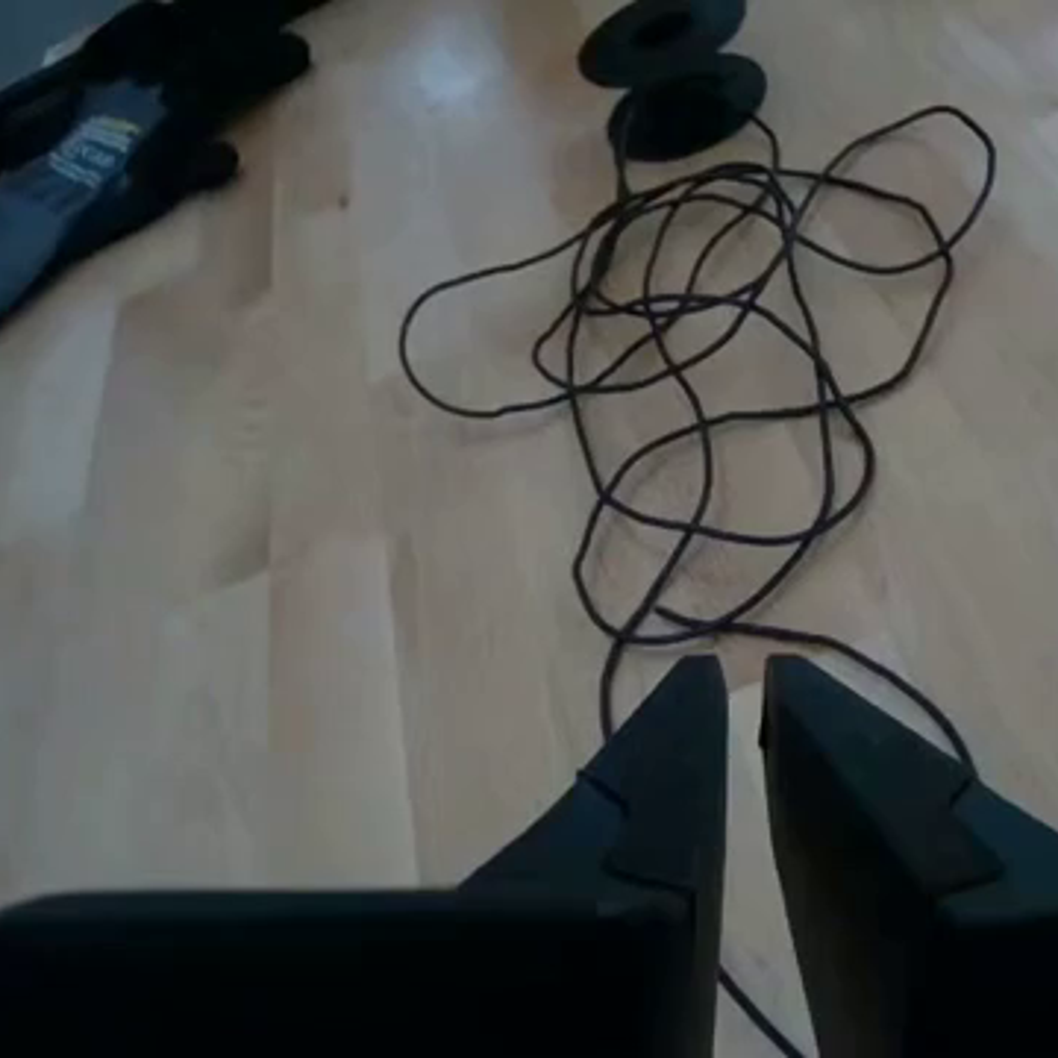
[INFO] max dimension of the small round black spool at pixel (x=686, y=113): 6.7 cm
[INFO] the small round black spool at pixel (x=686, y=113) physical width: 2.9 cm
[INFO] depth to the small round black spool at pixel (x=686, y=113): 37.4 cm
